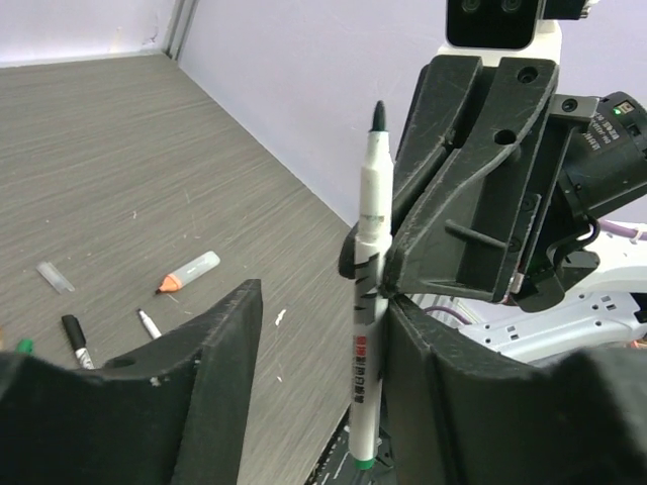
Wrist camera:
The camera sees the spot at (86, 78) at a depth of 65.9 centimeters.
Measured from the camera, the farther of the spot at (627, 133) and the spot at (124, 258) is the spot at (124, 258).
The distance between the lens and the spot at (31, 195) is 48.5 centimeters.
In the comparison between the spot at (202, 191) and the spot at (433, 415), the closer to the camera is the spot at (433, 415).
